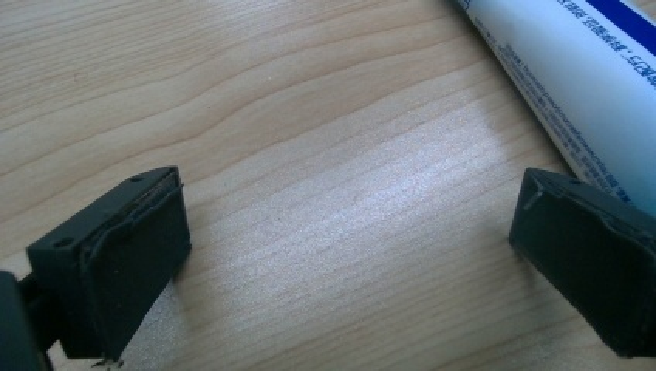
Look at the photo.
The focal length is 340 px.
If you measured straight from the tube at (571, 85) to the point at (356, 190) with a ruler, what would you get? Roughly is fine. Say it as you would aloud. seven centimetres
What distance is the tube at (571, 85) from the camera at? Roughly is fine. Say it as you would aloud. ten centimetres
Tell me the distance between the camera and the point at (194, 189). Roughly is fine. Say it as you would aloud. ten centimetres
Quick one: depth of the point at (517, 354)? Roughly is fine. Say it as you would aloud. nine centimetres
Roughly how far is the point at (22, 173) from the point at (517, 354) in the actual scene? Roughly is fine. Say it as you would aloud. sixteen centimetres
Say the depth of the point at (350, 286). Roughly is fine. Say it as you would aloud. nine centimetres
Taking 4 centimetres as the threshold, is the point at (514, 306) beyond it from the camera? yes
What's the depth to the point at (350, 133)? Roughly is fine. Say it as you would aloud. eleven centimetres
